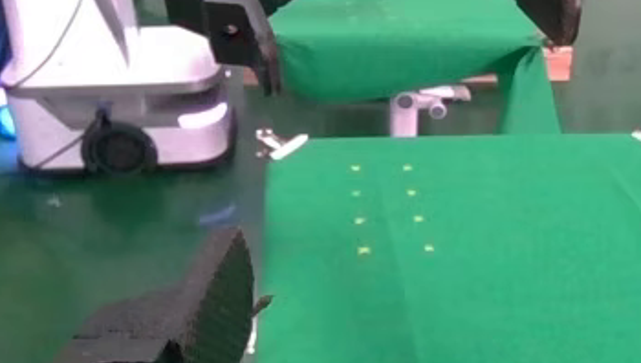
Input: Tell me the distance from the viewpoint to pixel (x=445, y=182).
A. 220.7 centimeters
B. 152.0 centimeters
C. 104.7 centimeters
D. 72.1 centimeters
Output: C
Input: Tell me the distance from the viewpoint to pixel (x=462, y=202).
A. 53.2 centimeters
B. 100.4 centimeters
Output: B
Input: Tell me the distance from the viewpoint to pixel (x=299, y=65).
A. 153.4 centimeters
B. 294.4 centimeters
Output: A
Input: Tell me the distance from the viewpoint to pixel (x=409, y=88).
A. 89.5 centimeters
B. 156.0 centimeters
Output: B
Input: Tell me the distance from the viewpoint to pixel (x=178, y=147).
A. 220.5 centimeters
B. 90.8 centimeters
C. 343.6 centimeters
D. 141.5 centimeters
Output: A
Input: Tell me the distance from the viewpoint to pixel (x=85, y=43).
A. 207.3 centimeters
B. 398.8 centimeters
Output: A
